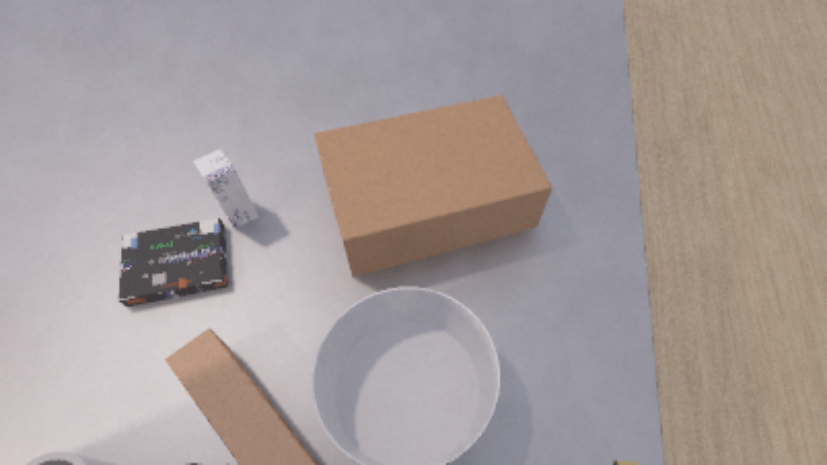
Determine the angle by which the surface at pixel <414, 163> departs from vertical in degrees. 90
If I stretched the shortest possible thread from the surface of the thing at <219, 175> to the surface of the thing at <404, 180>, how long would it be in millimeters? 50
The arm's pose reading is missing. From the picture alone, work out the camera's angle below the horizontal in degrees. 58
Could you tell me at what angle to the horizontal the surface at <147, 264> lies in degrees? 0
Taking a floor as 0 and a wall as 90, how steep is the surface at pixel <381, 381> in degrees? 0
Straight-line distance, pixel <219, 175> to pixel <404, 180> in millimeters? 110
